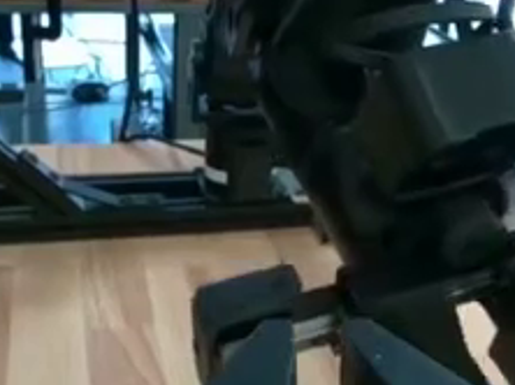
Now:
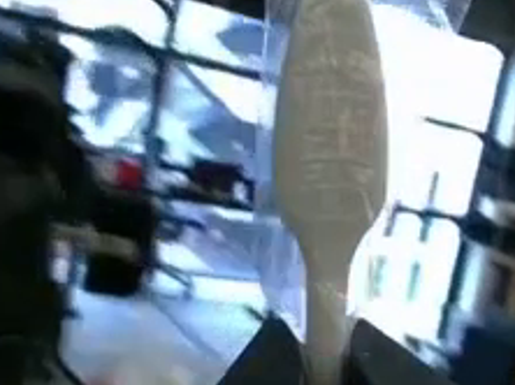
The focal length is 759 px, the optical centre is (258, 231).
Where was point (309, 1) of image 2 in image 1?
moved
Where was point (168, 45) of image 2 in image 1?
out of view
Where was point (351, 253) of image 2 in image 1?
moved
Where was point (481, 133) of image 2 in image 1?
out of view
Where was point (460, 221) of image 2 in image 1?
out of view
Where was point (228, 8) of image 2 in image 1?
out of view
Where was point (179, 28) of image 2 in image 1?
out of view
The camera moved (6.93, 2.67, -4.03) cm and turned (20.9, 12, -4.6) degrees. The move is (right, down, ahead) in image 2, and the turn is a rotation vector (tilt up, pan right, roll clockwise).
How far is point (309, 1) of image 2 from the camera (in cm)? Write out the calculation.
Same point in image 1: it moved, so can't triangulate
Depth by eye ≈ 11.2 cm
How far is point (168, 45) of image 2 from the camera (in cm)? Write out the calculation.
Same point in image 1: out of view, so can't triangulate
Depth by eye ≈ 414.9 cm
